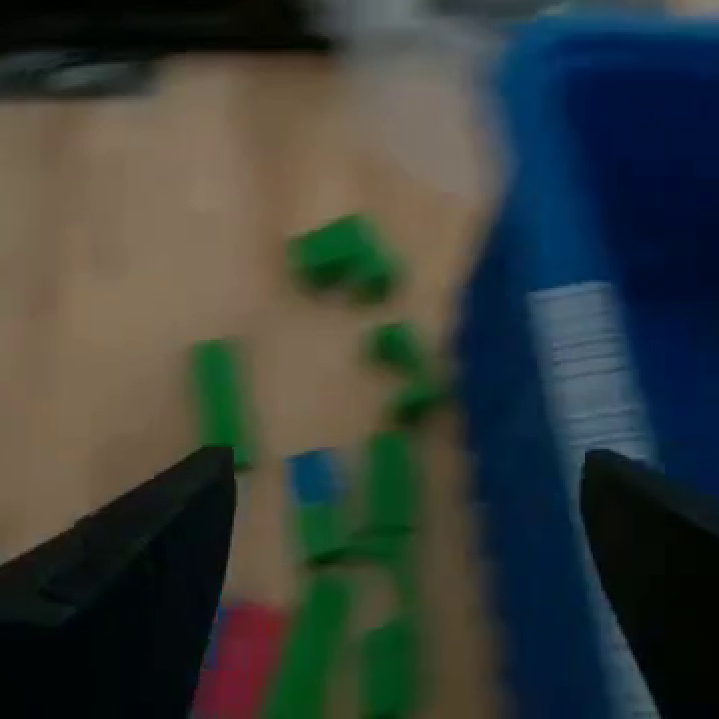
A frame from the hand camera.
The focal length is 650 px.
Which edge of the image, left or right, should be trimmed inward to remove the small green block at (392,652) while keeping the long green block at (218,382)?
right
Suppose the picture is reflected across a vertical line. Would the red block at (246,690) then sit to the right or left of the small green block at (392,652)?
right
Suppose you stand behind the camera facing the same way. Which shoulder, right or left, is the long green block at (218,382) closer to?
left
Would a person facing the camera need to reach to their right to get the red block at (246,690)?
yes
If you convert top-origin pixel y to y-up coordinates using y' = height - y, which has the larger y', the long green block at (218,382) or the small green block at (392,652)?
the long green block
